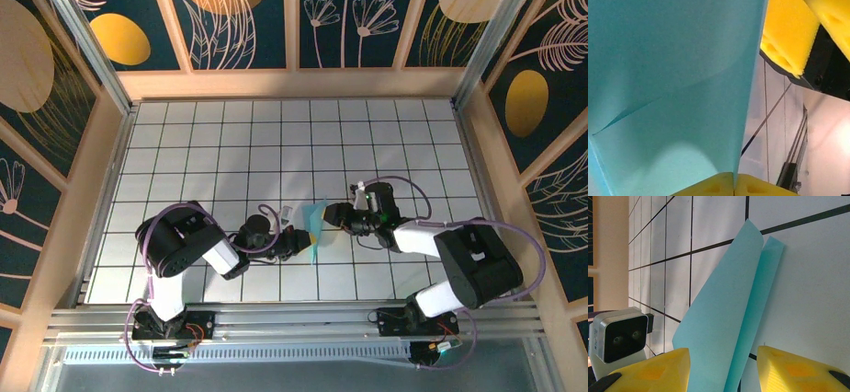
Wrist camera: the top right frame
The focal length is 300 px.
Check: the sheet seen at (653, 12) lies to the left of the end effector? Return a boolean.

True

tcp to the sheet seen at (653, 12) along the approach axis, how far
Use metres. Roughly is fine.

About 0.03 metres.

